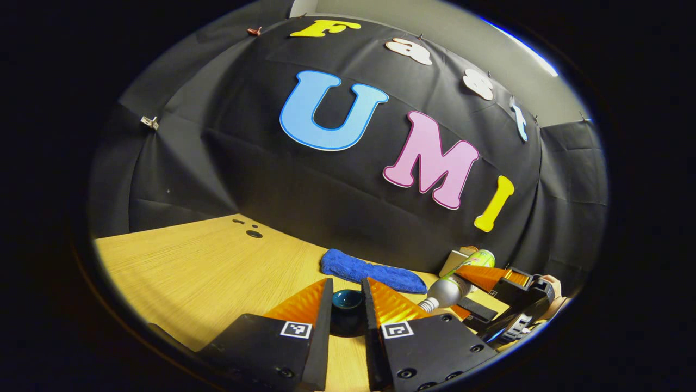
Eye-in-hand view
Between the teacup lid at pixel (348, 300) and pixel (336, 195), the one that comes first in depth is the teacup lid at pixel (348, 300).
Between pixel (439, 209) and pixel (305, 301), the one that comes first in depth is pixel (305, 301).
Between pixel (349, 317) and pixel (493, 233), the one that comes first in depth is pixel (349, 317).
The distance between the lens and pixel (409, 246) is 60 cm.
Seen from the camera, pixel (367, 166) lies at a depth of 54 cm.
